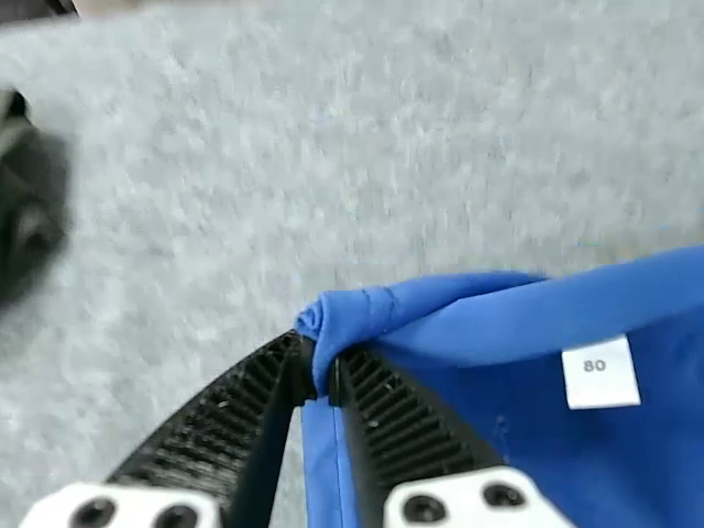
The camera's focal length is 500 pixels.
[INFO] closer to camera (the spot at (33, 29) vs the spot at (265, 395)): the spot at (265, 395)
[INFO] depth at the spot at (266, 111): 275 millimetres
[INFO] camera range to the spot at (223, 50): 300 millimetres
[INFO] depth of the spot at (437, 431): 92 millimetres
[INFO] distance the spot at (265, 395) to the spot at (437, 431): 36 millimetres
